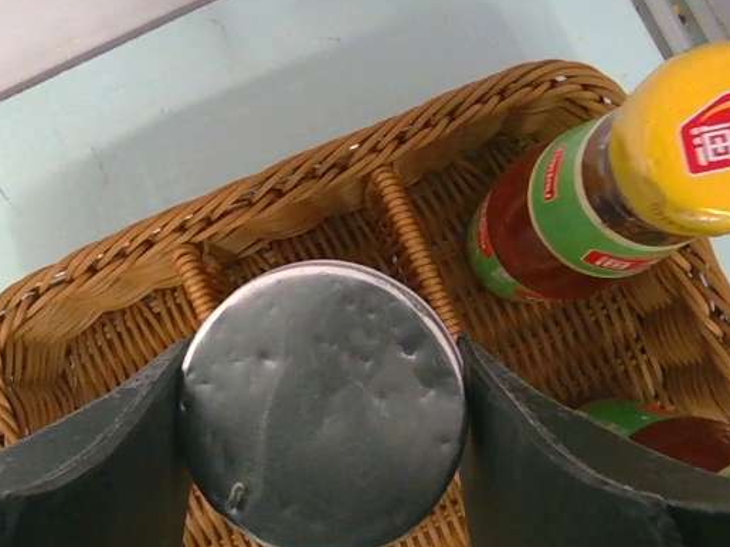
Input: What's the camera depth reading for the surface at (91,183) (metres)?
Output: 0.314 m.
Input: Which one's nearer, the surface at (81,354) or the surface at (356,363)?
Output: The surface at (356,363).
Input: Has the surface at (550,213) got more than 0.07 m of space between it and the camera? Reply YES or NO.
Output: YES.
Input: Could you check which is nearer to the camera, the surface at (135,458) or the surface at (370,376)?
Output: The surface at (135,458).
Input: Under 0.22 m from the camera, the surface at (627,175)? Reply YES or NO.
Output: YES.
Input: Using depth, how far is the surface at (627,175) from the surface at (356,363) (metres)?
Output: 0.060 m.
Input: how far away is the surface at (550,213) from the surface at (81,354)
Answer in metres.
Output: 0.233 m.
